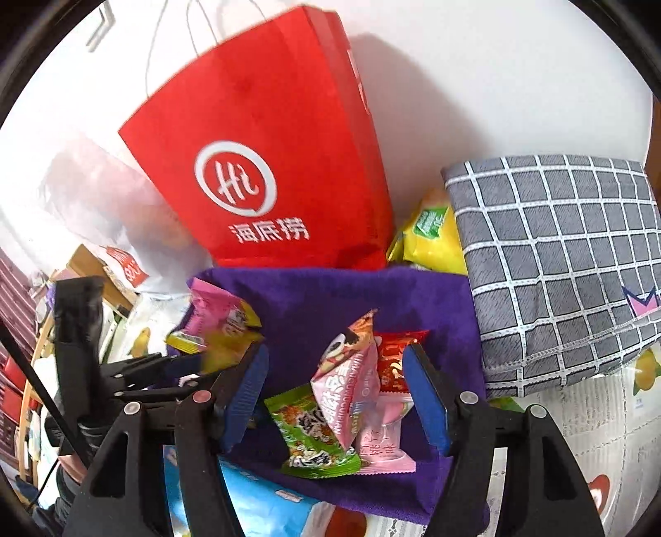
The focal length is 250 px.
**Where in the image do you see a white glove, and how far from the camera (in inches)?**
I don't see a white glove.

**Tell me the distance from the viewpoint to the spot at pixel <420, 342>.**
Somewhere near 8.2 inches.

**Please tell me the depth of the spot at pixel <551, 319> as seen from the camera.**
The spot at pixel <551, 319> sits about 6.2 inches away.

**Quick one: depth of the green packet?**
Close to 6.4 inches.

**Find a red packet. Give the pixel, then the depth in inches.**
<395, 359>, 7.9 inches

